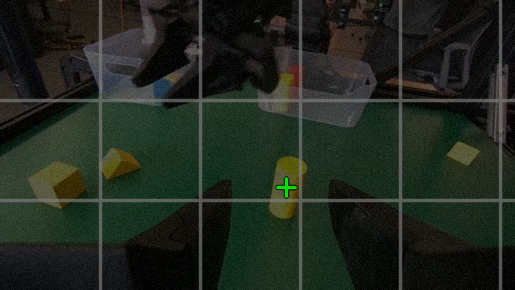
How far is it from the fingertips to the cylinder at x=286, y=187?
14.0 cm
